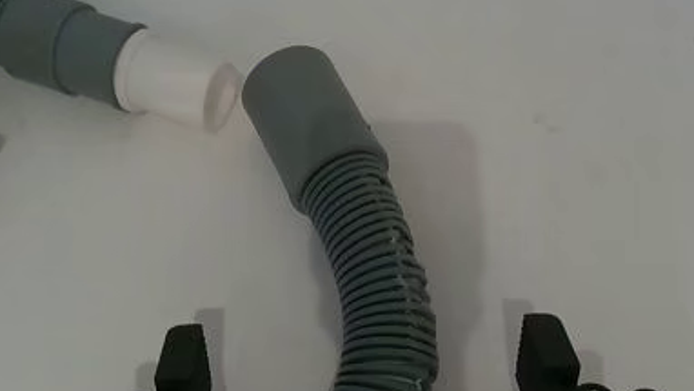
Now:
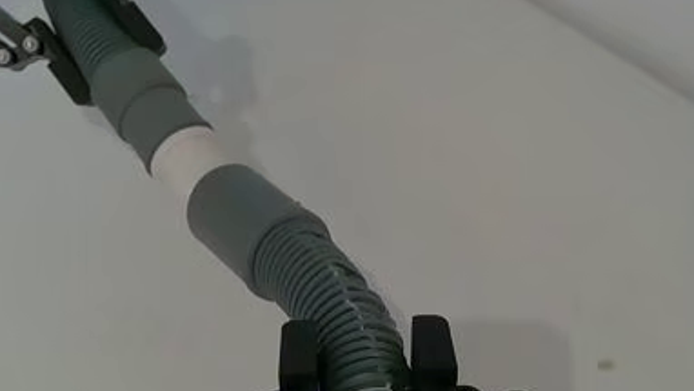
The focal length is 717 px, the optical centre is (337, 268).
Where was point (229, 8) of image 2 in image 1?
out of view
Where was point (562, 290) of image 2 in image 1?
out of view
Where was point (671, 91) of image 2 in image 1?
out of view
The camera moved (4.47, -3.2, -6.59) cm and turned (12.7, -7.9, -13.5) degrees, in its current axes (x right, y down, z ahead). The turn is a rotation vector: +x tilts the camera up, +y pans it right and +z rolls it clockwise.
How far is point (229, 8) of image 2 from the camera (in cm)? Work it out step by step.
In image 1: out of view, so can't triangulate
Depth by eye ~ 41.1 cm
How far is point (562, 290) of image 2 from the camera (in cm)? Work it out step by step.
In image 1: out of view, so can't triangulate
Depth by eye ~ 27.3 cm
